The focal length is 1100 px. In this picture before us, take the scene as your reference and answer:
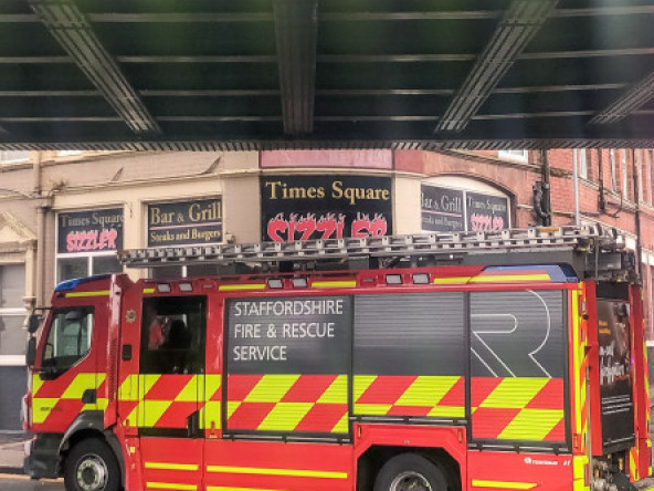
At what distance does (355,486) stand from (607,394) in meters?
2.56

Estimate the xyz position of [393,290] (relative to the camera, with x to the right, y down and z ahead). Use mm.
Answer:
(661, 441, 10858)

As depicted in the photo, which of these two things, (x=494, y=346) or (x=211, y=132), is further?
(x=211, y=132)

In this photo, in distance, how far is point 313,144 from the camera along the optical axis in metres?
13.6

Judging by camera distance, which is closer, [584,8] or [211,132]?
[584,8]

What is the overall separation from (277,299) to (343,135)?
2.69m

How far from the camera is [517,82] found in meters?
10.9

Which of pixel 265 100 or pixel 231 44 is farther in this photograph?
pixel 265 100

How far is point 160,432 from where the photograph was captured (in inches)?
469

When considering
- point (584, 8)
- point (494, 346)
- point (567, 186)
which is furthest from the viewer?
point (567, 186)

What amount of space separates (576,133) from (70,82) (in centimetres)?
600

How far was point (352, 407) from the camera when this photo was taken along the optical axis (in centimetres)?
1084

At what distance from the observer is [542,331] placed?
10022mm

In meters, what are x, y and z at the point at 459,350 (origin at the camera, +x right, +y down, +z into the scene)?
(1.25, 0.99, 10.41)

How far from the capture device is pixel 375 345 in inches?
428

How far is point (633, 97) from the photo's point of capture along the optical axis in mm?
11204

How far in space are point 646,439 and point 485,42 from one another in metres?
4.55

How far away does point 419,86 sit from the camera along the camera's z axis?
11.1 m

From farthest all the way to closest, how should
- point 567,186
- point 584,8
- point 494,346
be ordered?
point 567,186 → point 494,346 → point 584,8

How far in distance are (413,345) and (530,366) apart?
1.21 meters

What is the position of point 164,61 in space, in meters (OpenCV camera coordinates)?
(-1.49, -1.68, 9.95)

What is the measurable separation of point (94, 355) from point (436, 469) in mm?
4340

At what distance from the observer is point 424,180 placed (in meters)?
19.4
